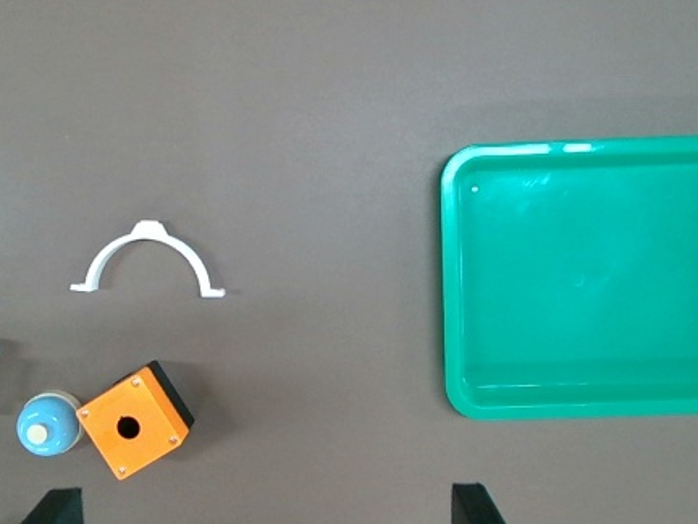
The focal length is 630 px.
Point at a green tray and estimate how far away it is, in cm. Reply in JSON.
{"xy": [621, 277], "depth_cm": 61.4}
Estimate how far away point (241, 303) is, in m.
0.629
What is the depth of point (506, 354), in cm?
62.4
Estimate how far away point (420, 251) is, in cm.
61.9
